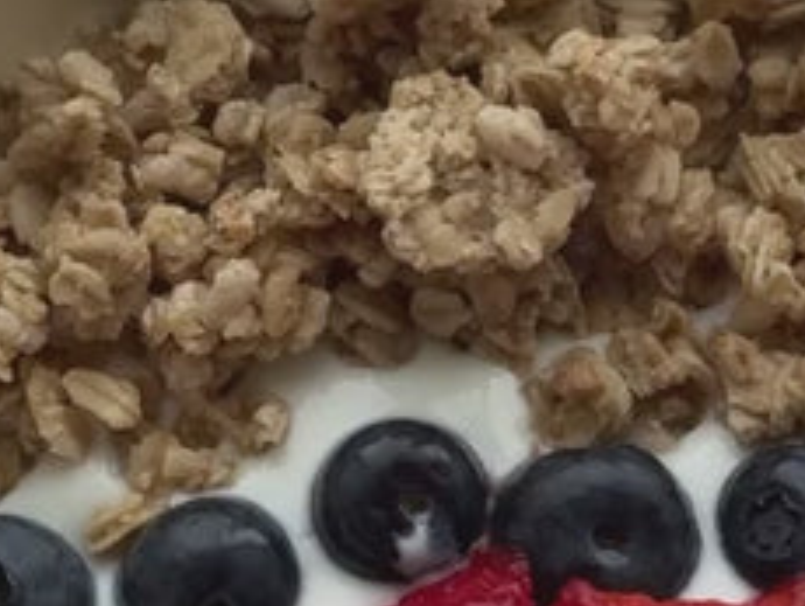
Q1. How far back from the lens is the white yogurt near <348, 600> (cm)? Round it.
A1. Looks like 42 cm.

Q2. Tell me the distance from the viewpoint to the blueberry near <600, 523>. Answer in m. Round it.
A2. The blueberry near <600, 523> sits about 0.41 m away.

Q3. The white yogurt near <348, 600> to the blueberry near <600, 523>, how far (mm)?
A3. Approximately 23 mm.

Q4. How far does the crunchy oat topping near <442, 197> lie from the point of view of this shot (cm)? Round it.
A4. 41 cm or so.

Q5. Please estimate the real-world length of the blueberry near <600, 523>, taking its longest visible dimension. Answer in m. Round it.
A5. I'd put the blueberry near <600, 523> at 0.02 m.

